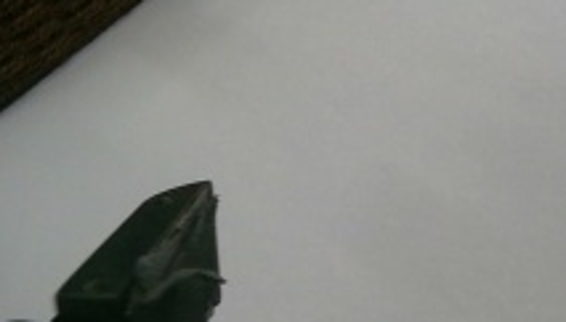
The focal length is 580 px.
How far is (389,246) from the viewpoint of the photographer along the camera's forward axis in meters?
0.234

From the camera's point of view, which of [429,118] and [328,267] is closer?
[328,267]

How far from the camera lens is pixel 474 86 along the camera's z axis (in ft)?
0.874

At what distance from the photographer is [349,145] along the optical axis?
10.66 inches

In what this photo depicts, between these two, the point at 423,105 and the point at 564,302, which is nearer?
the point at 564,302

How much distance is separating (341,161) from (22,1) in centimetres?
20.8

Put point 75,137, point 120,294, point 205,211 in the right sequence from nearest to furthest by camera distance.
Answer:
1. point 120,294
2. point 205,211
3. point 75,137

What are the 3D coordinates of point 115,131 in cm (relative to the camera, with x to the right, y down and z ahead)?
(-8.9, -1.5, 32.9)

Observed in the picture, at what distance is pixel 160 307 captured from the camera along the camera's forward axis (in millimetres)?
75

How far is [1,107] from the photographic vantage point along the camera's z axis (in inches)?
14.66

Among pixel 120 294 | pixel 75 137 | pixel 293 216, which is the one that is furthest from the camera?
pixel 75 137

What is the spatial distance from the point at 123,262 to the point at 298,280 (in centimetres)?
17.0

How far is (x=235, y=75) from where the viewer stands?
0.324 meters

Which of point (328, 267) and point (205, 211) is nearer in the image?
point (205, 211)

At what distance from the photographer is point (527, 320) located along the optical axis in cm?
19.8

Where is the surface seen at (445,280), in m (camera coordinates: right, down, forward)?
(0.063, 0.046, 0.217)

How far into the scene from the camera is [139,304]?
69 mm

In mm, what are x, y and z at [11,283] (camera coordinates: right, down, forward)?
(-127, 58, 290)

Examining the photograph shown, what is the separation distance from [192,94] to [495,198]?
0.571 ft

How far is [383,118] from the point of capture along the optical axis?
0.274 m

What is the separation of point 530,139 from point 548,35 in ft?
0.209

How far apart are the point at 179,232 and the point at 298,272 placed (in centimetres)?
16.3

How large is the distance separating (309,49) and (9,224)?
180 mm
